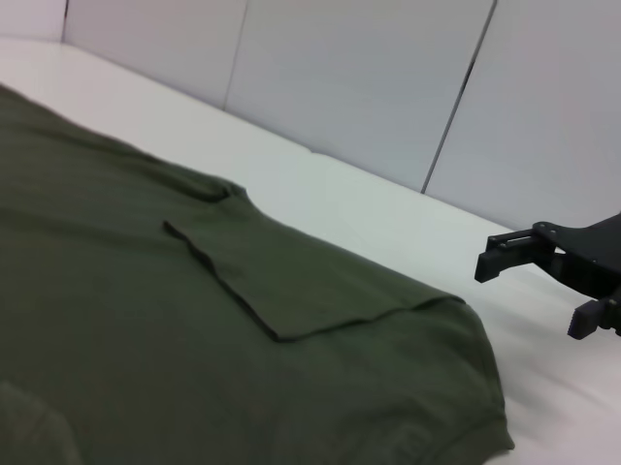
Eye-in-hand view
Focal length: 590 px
Check whether the distance from the camera to the surface at (23, 113) is below 0.5 metres.
No
How far does the camera sit from the surface at (285, 193)?
0.678 metres
Tell me the distance from the viewpoint to the surface at (508, 283).
0.609 metres
Out of the surface at (428, 348) and the surface at (195, 217), which is closer in?
The surface at (428, 348)
